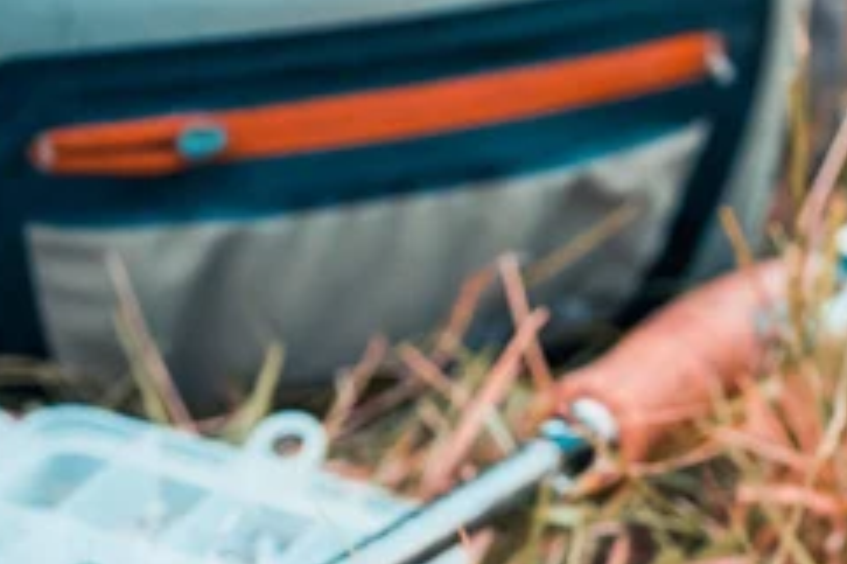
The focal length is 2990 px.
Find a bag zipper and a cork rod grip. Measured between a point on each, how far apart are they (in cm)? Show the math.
Bag zipper: at (379, 110), depth ≈ 89.3 cm
Cork rod grip: at (684, 355), depth ≈ 89.6 cm
Gap across the image ≈ 11.6 cm
Depth gap = 89.6 - 89.3 = 0.3 cm
Distance = sqrt(gap across the image^2 + depth gap^2) = sqrt(11.6^2 + 0.3^2) = 11.6 cm
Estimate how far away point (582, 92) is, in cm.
92.2
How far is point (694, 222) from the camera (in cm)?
98.0
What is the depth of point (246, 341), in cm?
92.3
